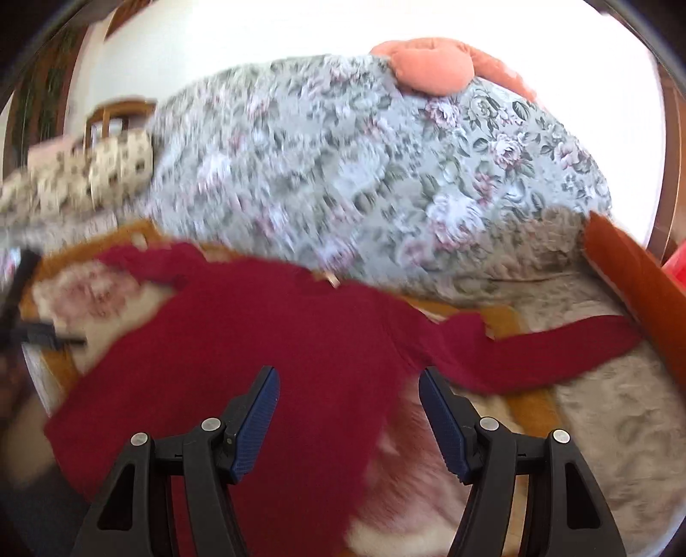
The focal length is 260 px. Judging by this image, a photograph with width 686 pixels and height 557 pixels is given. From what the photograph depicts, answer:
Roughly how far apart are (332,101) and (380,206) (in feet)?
0.95

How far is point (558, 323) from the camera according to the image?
0.33m

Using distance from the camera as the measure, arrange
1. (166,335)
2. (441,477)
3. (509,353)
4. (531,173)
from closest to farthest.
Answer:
1. (441,477)
2. (166,335)
3. (509,353)
4. (531,173)

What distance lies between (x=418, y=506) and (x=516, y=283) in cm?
45.0

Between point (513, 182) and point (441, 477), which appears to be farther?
point (513, 182)

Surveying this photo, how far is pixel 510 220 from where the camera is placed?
447 millimetres

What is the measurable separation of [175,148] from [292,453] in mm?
861

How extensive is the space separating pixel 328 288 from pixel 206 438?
0.41 meters

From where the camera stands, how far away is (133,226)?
1.827 ft

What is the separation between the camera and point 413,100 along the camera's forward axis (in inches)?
17.19

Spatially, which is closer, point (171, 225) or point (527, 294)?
point (527, 294)

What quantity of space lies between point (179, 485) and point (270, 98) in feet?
2.47

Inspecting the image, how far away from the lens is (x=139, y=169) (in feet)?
1.71

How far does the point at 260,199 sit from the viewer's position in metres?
0.55

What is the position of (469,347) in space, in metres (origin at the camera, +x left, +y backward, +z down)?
(-0.172, -0.336, 0.061)

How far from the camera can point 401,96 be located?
1.441ft

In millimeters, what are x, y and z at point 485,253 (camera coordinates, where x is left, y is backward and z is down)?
(-274, -463, -98)

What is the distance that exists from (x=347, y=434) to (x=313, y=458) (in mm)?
40

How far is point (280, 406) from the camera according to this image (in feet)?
0.78

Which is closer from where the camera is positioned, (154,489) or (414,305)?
(154,489)

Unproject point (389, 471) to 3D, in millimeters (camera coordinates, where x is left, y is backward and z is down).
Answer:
(-39, -198, 149)

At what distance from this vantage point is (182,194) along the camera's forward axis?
589mm

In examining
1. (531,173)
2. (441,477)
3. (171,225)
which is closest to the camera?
(441,477)
